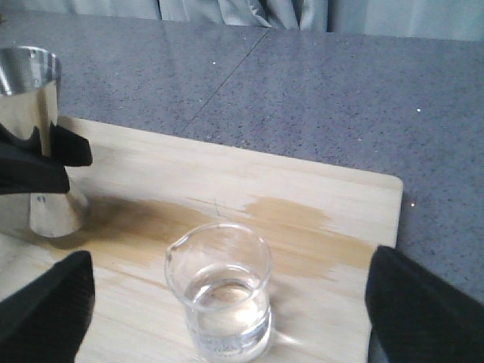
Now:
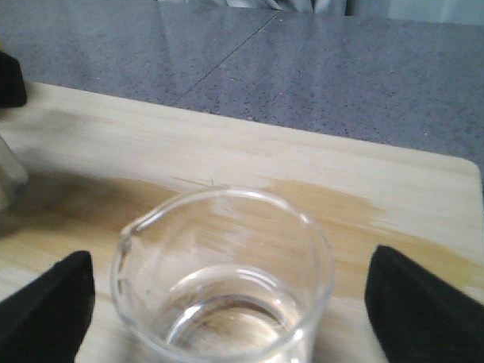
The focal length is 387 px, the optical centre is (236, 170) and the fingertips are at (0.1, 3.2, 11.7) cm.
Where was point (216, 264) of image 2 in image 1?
[216, 263]
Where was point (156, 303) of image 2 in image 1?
[186, 285]
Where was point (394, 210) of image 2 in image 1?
[337, 217]
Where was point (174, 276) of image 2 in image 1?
[194, 270]
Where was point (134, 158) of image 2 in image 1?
[159, 183]
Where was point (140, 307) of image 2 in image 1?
[178, 287]
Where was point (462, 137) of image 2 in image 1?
[404, 152]
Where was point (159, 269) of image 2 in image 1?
[186, 267]
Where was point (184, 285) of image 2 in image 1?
[199, 274]
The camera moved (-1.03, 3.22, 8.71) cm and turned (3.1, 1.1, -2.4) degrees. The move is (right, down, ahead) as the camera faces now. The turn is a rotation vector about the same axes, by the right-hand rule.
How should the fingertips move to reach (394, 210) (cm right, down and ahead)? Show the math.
In image 1: (337, 217)
Lens distortion: small
Without the rotation = (337, 217) rotated by (-3.1, -1.1, 2.4) degrees = (327, 242)
Disparity in x = 327 - 394 = -67 px
Pixels from centre = 327 - 236 = 91 px
Depth = (focal length · move right - pixels from centre · move ahead) / disparity = (387 · (-1.03) - 91 · 8.71) / (-67) = (-398.61 - 792.61) / (-67) = -1191.22 / (-67) = 17.8 cm
Right of the camera = (x - centre x) · depth / focal length = (394 - 236) · 17.8 / 387 = 7.3 cm
Down from the camera = (y - centre y) · depth / focal length = (210 - 170) · 17.8 / 387 = 1.8 cm
From the fingertips = (right, down, depth) - fingertips = (7.3, 1.8, 17.8) - (0.1, 3.2, 11.7) = (7.2, -1.4, 6.1) cm
If I closed now, would that point be between the fingertips? no
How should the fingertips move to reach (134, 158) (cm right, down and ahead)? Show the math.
In image 1: (159, 183)
Lens distortion: small
Without the rotation = (159, 183) rotated by (-3.1, -1.1, 2.4) degrees = (150, 201)
Disparity in y = 201 - 158 = 43 px
Pixels from centre = 201 - 170 = 31 px
Depth = (focal length · move down - pixels from centre · move ahead) / disparity = (387 · 3.22 - 31 · 8.71) / 43 = (1246.14 - 270.01) / 43 = 976.13 / 43 = 22.7 cm
Right of the camera = (x - centre x) · depth / focal length = (134 - 236) · 22.7 / 387 = -6.0 cm
Down from the camera = (y - centre y) · depth / focal length = (158 - 170) · 22.7 / 387 = -0.7 cm
From the fingertips = (right, down, depth) - fingertips = (-6.0, -0.7, 22.7) - (0.1, 3.2, 11.7) = (-6.1, -3.9, 11.0) cm
If I closed now, would that point be between the fingertips? no
